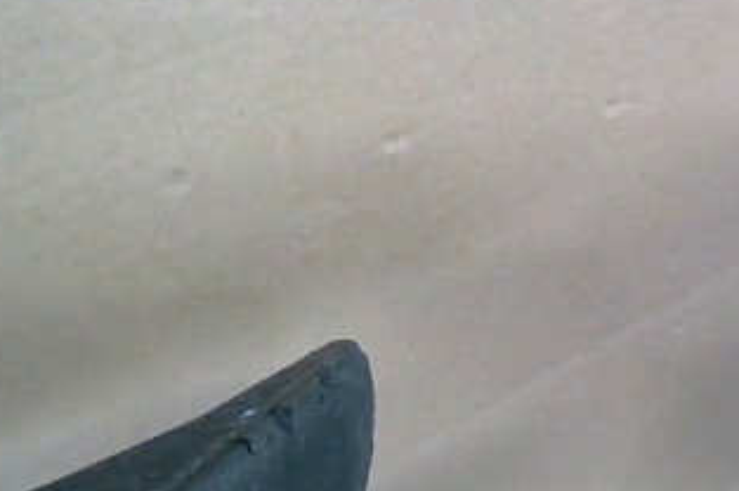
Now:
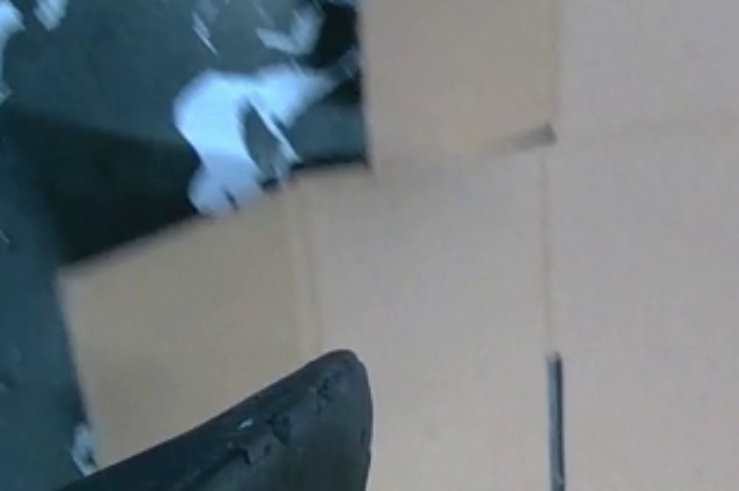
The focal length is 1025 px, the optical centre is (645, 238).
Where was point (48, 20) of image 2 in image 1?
out of view
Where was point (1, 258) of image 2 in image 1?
out of view
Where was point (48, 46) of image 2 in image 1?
out of view
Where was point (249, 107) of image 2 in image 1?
out of view
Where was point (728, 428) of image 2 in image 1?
out of view
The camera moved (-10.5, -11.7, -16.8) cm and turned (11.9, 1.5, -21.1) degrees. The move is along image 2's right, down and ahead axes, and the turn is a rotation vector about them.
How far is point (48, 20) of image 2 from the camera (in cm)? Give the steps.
Match in image 1: out of view, so can't triangulate
Depth by eye ≈ 20.0 cm
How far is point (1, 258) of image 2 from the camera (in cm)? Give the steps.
Match in image 1: out of view, so can't triangulate
Depth by eye ≈ 20.9 cm
